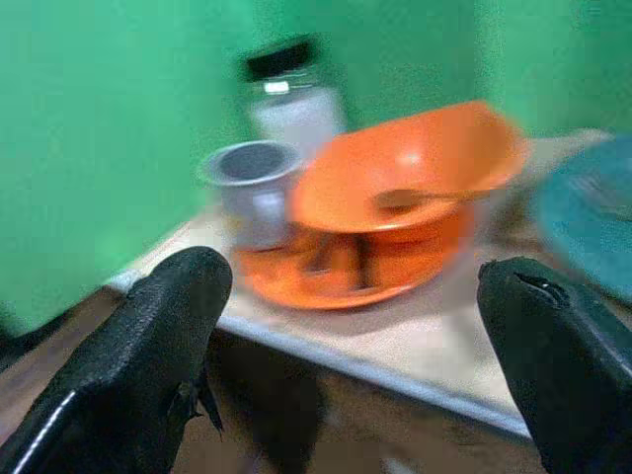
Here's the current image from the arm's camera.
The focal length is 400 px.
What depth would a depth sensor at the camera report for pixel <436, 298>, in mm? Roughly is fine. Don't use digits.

two hundred seventy-one millimetres

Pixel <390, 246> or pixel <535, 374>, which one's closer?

pixel <535, 374>

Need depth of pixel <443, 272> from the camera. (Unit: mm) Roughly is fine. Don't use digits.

two hundred eighty-nine millimetres

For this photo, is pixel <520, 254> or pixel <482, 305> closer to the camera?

pixel <482, 305>

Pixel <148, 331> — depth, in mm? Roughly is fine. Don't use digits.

sixty-five millimetres

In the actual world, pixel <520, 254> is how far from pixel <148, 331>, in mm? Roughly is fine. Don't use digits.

two hundred seventy-four millimetres

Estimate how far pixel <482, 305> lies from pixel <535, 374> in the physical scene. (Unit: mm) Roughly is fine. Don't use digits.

twenty-four millimetres

